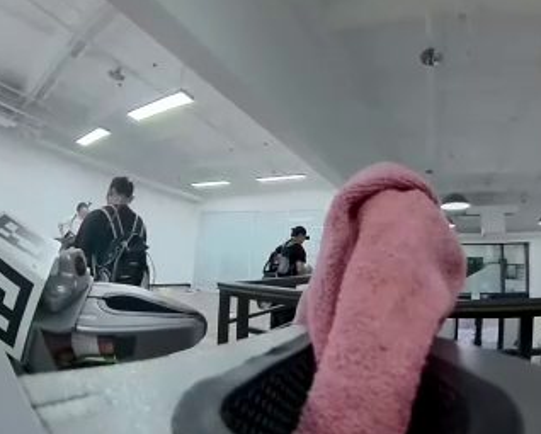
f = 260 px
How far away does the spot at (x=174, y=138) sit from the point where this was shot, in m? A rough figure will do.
5.94 metres
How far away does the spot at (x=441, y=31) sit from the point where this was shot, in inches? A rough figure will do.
75 inches
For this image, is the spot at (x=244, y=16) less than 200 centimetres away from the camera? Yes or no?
Yes
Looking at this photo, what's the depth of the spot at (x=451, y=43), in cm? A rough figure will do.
201 centimetres
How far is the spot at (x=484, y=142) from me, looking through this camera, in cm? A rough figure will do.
358 centimetres
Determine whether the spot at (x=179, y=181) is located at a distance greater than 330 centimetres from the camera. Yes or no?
Yes
